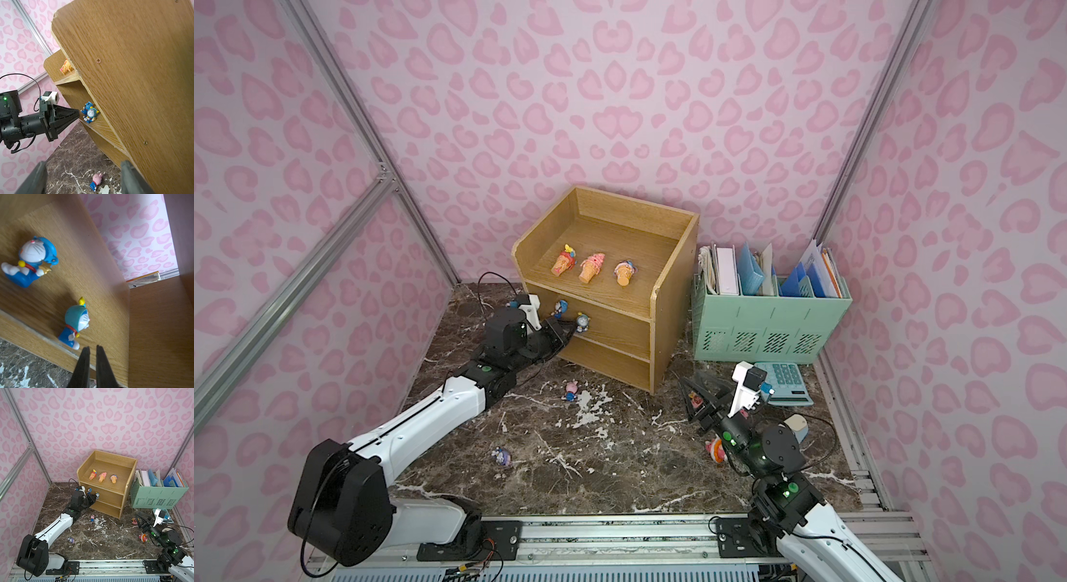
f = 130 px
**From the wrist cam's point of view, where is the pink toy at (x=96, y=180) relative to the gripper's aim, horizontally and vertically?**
1.6 in to the right, 13.0 in down

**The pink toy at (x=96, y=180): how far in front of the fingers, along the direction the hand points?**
7.9 in

